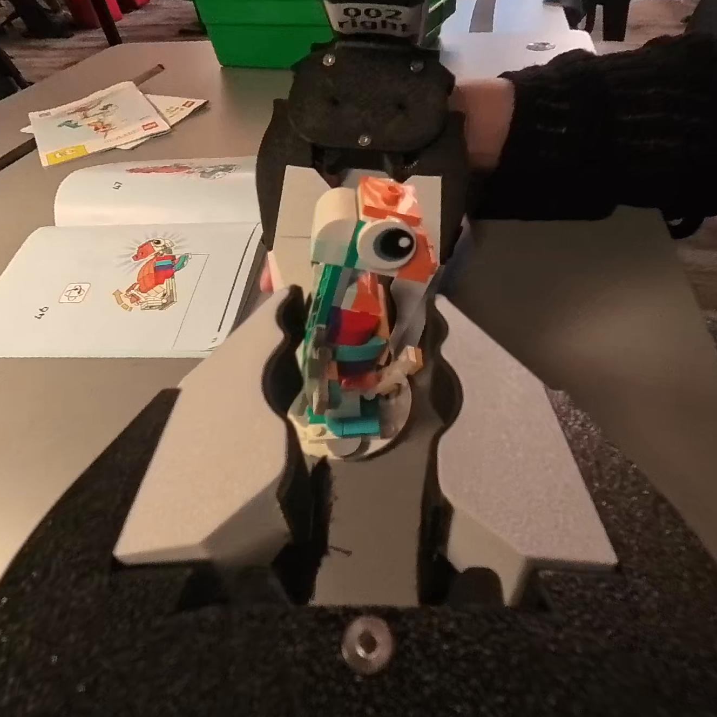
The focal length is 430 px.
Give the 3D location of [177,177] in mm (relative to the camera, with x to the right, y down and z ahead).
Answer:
(-142, -144, 338)

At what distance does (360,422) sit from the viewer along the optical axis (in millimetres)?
178

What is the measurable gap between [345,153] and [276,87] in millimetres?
419

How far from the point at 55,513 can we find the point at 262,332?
56mm

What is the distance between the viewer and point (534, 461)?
0.255 ft

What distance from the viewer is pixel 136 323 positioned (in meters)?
0.258

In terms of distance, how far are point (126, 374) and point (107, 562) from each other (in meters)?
0.195

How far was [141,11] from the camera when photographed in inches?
182.13

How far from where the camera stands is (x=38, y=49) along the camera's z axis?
390.3 centimetres

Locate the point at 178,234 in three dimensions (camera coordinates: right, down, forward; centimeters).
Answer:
(-12.7, -9.0, 30.6)

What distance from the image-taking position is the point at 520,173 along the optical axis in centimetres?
27.3

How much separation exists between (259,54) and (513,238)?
0.484 m

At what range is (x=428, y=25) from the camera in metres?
0.540

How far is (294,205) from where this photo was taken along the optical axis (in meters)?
0.194

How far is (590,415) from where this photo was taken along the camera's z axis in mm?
197

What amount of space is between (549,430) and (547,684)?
45mm

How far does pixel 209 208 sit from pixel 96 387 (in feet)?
0.534

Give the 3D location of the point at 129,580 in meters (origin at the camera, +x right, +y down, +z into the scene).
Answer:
(-0.031, 0.030, 0.061)
